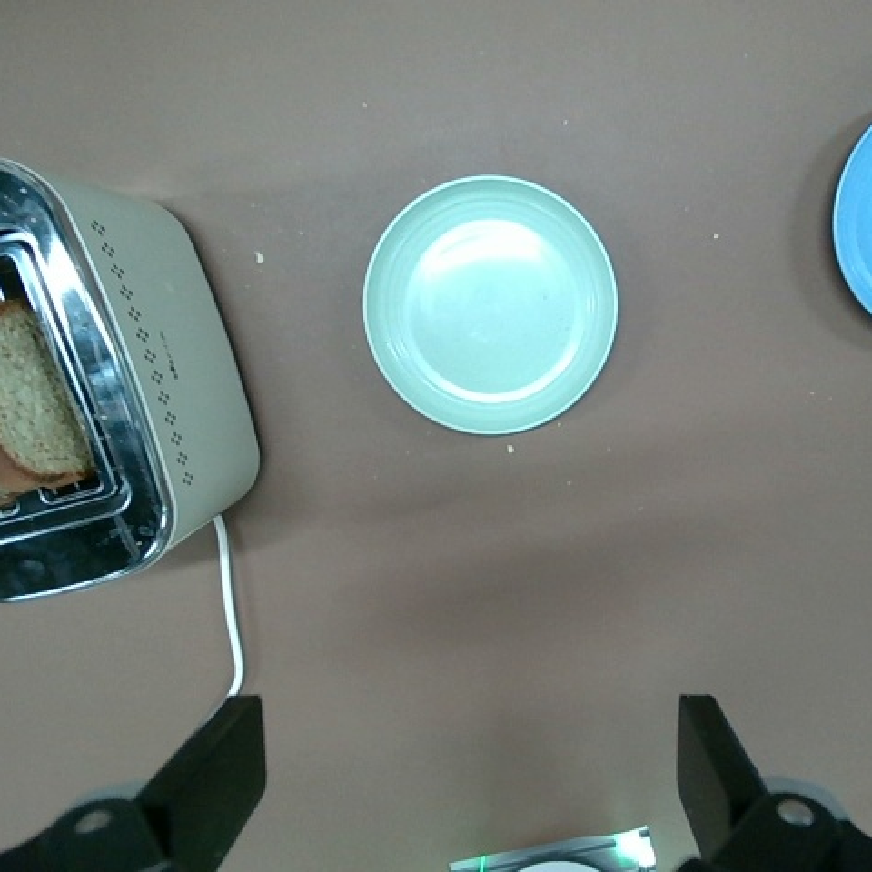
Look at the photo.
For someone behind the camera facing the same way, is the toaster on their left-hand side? Yes
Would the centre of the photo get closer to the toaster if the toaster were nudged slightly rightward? Yes
